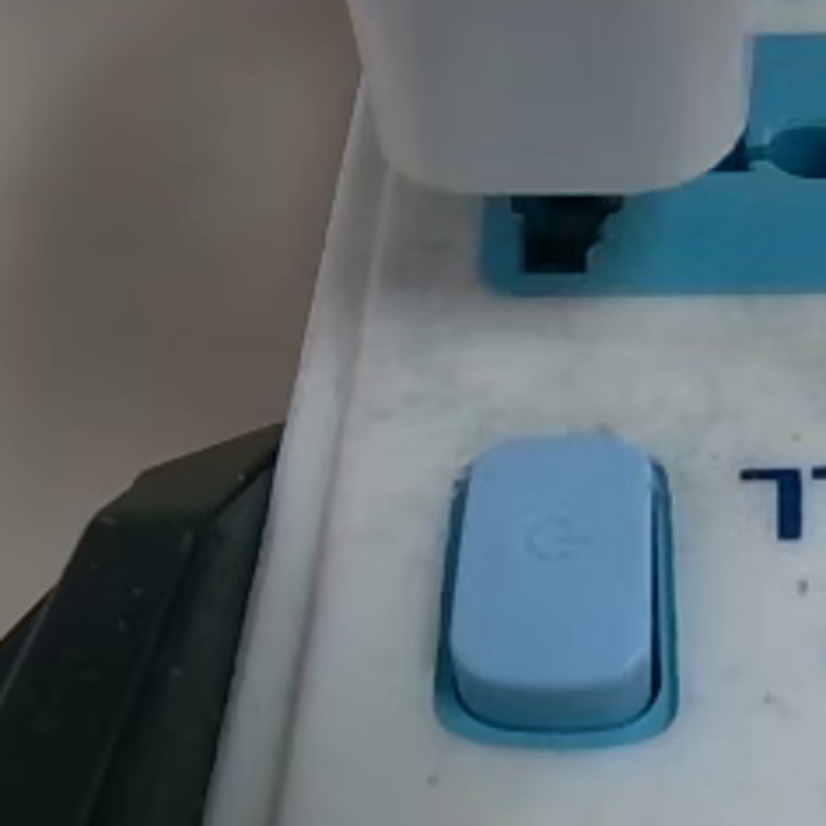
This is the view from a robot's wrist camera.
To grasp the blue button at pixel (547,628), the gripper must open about 1 cm.
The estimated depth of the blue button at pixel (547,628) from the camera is 7 cm.
